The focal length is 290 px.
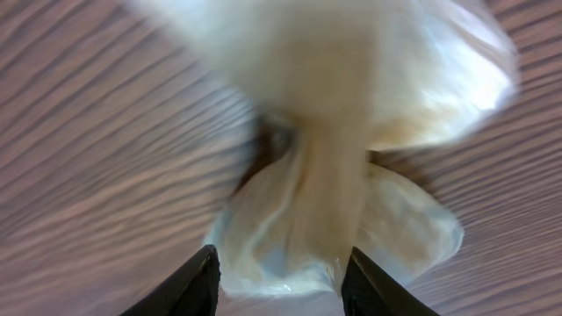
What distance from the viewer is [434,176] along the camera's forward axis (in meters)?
0.16

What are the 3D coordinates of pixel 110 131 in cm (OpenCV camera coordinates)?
(-9.5, -1.4, 16.0)

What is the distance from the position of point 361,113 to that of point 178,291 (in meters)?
0.12

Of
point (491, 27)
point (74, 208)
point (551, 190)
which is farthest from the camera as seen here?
point (74, 208)

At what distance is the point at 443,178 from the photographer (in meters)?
0.16

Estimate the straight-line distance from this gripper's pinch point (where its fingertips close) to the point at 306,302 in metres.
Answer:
0.12

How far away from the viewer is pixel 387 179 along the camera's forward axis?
0.514 feet

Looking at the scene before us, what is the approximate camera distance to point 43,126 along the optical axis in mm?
162

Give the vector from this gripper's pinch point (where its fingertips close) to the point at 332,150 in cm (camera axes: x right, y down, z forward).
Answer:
(2.9, -3.8, 5.7)

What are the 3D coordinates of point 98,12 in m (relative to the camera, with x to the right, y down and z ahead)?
(-0.090, -0.072, 0.141)

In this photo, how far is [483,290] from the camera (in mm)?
182

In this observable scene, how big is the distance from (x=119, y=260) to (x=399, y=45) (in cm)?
21.3

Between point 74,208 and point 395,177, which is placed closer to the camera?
point 395,177

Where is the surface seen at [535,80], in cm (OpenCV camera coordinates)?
(12.8, -3.8, 14.0)

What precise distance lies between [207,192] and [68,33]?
4.32 inches

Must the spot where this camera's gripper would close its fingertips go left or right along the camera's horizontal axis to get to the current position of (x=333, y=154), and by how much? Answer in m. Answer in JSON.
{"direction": "right", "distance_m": 0.029}

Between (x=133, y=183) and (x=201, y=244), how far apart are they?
0.06 metres

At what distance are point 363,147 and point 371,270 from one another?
90mm

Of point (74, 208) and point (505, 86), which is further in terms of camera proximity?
point (74, 208)

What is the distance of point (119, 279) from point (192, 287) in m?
0.16

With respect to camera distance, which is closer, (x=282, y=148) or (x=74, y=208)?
(x=282, y=148)

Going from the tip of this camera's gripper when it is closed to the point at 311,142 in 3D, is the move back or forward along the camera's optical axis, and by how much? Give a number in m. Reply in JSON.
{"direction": "forward", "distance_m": 0.057}

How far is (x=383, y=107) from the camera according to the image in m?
0.15

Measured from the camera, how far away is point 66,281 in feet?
0.65

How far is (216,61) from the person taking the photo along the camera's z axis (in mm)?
145

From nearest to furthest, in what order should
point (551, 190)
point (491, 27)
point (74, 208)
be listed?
point (491, 27) < point (551, 190) < point (74, 208)

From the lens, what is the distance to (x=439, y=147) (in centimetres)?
15.4
